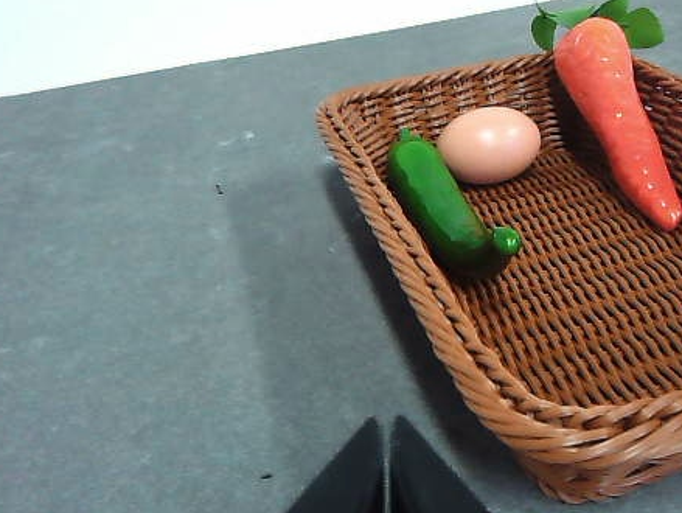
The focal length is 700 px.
How far back from the lens is the green cucumber at (441, 204) in cm? Write numbers in words.
Thirty-five centimetres
From the camera's viewpoint, is the pinkish egg at (488, 146) closer in than the surface at (132, 456)?
No
I wonder if the surface at (626, 338) is further away from the camera than the surface at (429, 61).
No
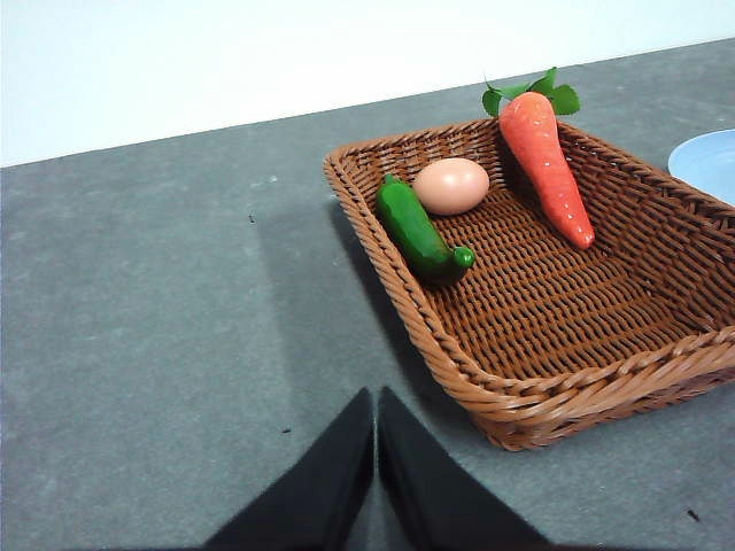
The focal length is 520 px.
How far back from the lens is the pinkish egg at (450, 185) in cm? Write numbers in words.
Thirty-nine centimetres
From the camera's viewpoint, is the carrot at (548, 161) closer in than the brown wicker basket at (597, 346)?
No
I wonder if the surface at (342, 363) is further away from the camera than the surface at (718, 150).
No
